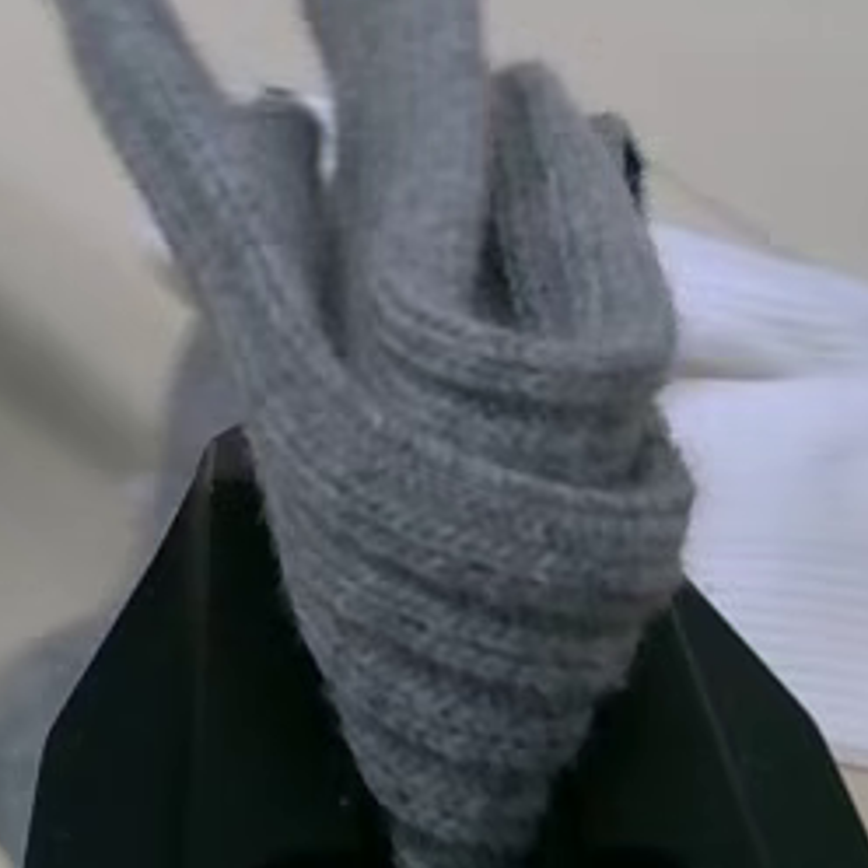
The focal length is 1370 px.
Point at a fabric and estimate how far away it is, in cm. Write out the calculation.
Pixel: (442, 320)
Endpoints: (262, 487), (662, 370)
Apparent size = √((662 - 262)² + (487 - 370)²) = 417 px
Physical size ≈ 1.9 cm
Distance = focal length × physical size / apparent size = 1370 × 1.9 / 417 = 6.2 cm
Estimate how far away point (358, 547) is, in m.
0.060
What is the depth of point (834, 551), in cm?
28.4
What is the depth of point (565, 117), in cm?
7.5
